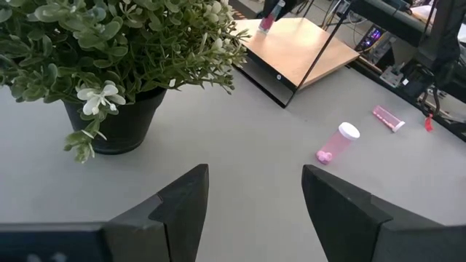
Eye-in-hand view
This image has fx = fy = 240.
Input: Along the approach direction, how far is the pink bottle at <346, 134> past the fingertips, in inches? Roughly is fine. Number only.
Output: 7
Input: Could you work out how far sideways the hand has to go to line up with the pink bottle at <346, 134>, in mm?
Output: 129 right
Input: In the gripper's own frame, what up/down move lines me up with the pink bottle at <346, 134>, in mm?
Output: 46 down
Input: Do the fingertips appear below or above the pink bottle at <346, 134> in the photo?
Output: below
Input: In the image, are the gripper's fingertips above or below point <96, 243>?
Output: above
